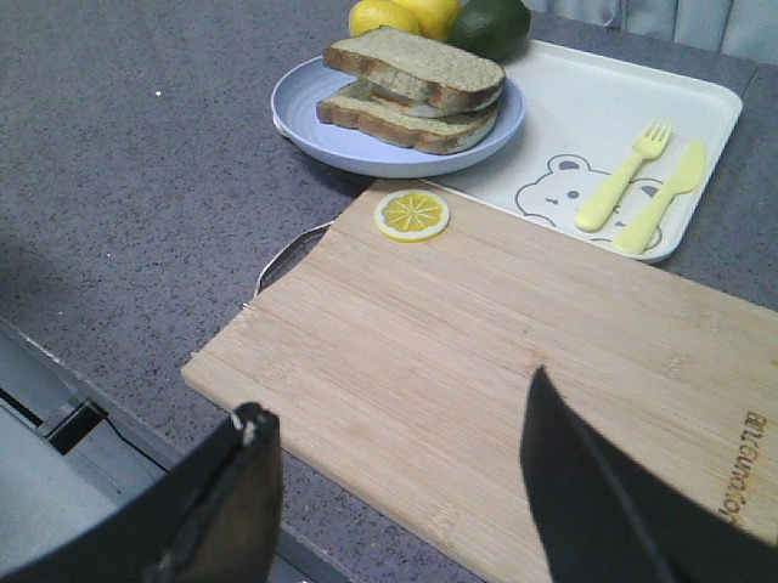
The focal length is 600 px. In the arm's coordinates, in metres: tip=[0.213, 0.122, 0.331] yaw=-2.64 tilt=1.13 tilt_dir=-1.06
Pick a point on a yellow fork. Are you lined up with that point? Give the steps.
Yellow fork: pixel (623, 170)
Going straight down, the gripper lands: below the picture
Gap right in the picture ≈ 0.185 m
Gap up in the picture ≈ 0.354 m
Picture right, in the arm's axes = (cos(yaw), sin(yaw)) = (cos(-2.64), sin(-2.64)) = (-0.877, -0.481)
Picture up, in the arm's axes = (-sin(yaw), cos(yaw)) = (0.481, -0.877)
Move = gap right * picture right + gap up * picture up = 0.185 * (-0.877, -0.481) + 0.354 * (0.481, -0.877) = (0.008, -0.399) m
Goal = tip + move = (0.213, 0.122) + (0.008, -0.399) = (0.221, -0.277) m
Length of the move = sqrt(0.008^2 + (-0.399)^2) = 0.399 m
Lined up (within 0.02 m)? 0.399 >= 0.02, so no
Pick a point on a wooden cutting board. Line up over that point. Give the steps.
Wooden cutting board: pixel (523, 352)
Going straight down, the gripper lands: below the picture
Gap right in the picture ≈ 0.073 m
Gap up in the picture ≈ 0.171 m
Picture right, in the arm's axes = (cos(yaw), sin(yaw)) = (cos(-2.64), sin(-2.64)) = (-0.877, -0.481)
Picture up, in the arm's axes = (-sin(yaw), cos(yaw)) = (0.481, -0.877)
Move = gap right * picture right + gap up * picture up = 0.073 * (-0.877, -0.481) + 0.171 * (0.481, -0.877) = (0.018, -0.185) m
Goal = tip + move = (0.213, 0.122) + (0.018, -0.185) = (0.231, -0.063) m
Length of the move = sqrt(0.018^2 + (-0.185)^2) = 0.186 m
Lined up already (within 0.02 m)? 0.186 >= 0.02, so no
